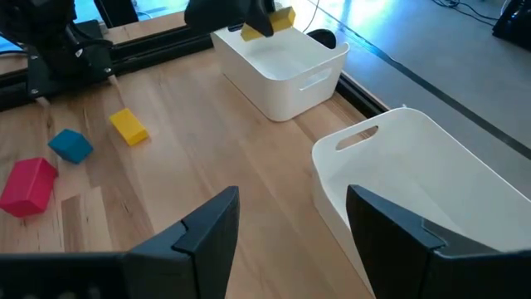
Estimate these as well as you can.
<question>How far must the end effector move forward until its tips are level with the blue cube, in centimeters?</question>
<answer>22.1</answer>
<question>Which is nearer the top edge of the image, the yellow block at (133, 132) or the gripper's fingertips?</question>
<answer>the yellow block at (133, 132)</answer>
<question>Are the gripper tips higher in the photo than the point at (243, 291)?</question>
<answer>yes</answer>
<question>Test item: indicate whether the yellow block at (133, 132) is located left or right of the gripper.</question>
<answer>left</answer>
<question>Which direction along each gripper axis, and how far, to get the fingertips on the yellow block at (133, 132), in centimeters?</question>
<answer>20.0 left, 5.1 down, 25.8 forward</answer>
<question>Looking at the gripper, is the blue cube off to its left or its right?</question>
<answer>left</answer>
